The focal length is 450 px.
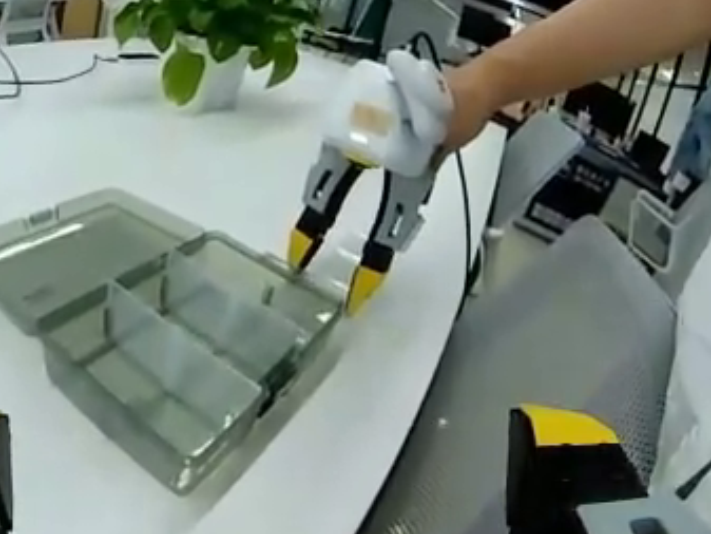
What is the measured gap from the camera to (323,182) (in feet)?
1.133

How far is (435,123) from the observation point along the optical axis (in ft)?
0.821

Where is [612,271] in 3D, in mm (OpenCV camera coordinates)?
(187, 8, 281)

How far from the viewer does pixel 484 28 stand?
4.714m

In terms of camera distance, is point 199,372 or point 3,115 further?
point 3,115

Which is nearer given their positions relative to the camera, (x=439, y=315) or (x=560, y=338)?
(x=560, y=338)

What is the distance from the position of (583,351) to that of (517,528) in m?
0.201

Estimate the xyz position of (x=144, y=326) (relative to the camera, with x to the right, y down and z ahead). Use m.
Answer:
(-0.119, 0.036, 0.232)

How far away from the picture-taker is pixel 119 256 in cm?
29.0

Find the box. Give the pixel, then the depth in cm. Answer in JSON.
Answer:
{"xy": [171, 340], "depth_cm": 22.7}

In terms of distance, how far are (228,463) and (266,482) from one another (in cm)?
2.4

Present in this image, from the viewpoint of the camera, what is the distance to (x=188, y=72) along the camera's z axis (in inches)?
24.34

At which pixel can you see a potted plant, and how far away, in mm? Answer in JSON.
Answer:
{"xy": [216, 26], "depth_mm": 604}

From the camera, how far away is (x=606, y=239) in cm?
31.1

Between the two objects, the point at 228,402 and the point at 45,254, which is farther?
the point at 45,254

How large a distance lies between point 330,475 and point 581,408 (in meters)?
0.148

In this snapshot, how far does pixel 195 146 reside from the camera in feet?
1.858

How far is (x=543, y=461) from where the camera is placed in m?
0.089

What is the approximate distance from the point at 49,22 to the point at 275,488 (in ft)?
10.946
